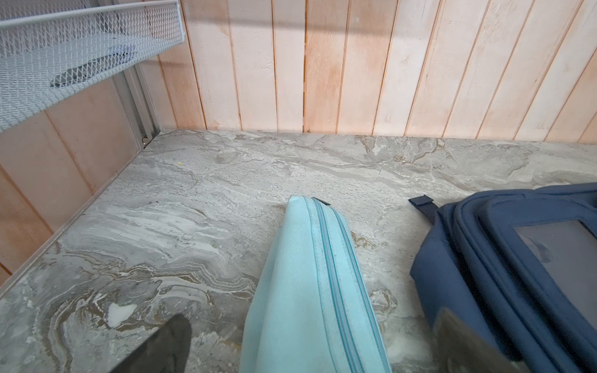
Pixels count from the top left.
- estimated 3D distance, the light blue zip pouch at [308, 299] to pixel [191, 16]: 42.4 cm
- the light blue zip pouch at [308, 299] z distance from camera: 16.0 cm
- deeper object, pixel [406, 178] vs pixel [483, 268]: Pixel [406, 178]
- pixel [314, 292] depth value: 16.3 cm
